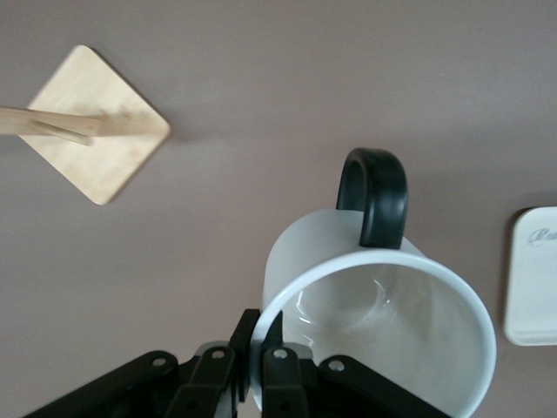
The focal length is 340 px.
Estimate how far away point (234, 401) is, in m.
0.114
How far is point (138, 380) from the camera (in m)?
0.103
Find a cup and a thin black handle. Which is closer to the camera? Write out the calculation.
Cup: pixel (357, 292), depth ≈ 20.7 cm
Thin black handle: pixel (372, 189), depth ≈ 12.6 cm
Depths: 12.6 < 20.7
Closer: thin black handle
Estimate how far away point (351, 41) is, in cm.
44.9
